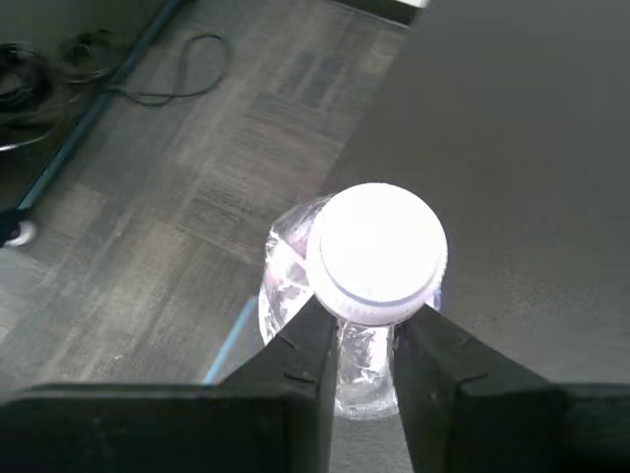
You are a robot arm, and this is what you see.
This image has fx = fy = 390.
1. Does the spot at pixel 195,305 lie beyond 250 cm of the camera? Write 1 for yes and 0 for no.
0
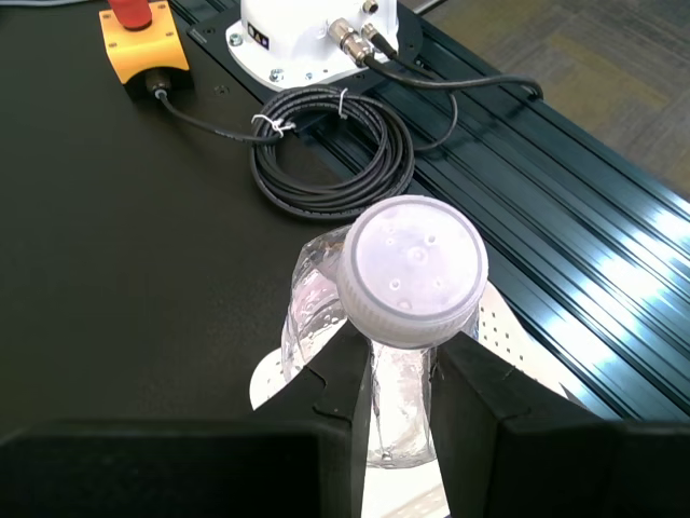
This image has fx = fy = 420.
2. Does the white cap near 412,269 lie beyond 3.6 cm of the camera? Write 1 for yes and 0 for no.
1
